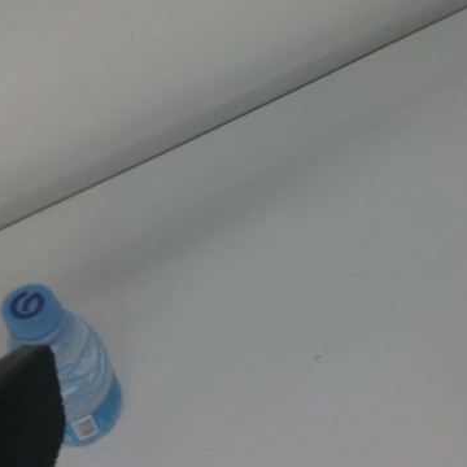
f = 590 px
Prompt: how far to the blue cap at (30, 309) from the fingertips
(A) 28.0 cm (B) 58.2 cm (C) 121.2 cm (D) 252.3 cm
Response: (A) 28.0 cm

